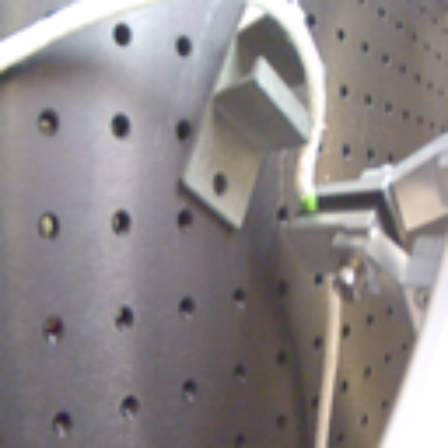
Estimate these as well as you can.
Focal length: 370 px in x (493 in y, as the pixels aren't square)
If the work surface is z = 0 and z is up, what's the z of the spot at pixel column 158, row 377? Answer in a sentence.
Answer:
The spot at pixel column 158, row 377 is 0.000 metres above the work surface.
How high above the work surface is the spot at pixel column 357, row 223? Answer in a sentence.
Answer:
The spot at pixel column 357, row 223 is 0.053 metres above the work surface.
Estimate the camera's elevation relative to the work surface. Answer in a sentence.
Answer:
The lens's height over the work surface is 0.118 metres.
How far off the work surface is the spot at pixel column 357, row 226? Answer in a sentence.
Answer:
The spot at pixel column 357, row 226 is 0.054 metres above the work surface.
